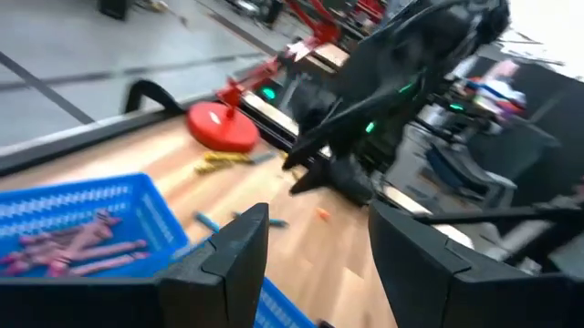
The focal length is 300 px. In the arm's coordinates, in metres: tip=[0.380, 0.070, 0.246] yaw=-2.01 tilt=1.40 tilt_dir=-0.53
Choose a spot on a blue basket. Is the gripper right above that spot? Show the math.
Blue basket: at (53, 208)
Spot straight below the gripper: below the picture
Offset right in the picture ≈ -0.172 m
Offset up in the picture ≈ 0.146 m
Picture right, in the arm's axes = (cos(yaw), sin(yaw)) = (cos(-2.01), sin(-2.01)) = (-0.425, -0.905)
Picture up, in the arm's axes = (-sin(yaw), cos(yaw)) = (0.905, -0.425)
Move = offset right × picture right + offset up × picture up = -0.172 × (-0.425, -0.905) + 0.146 × (0.905, -0.425) = (0.205, 0.094) m
New position = tip + move = (0.380, 0.070) + (0.205, 0.094) = (0.585, 0.164) m
Distance to move = √(0.205² + 0.094²) = 0.226 m
Lined up (within 0.02 m)? 0.226 ≥ 0.02, so no
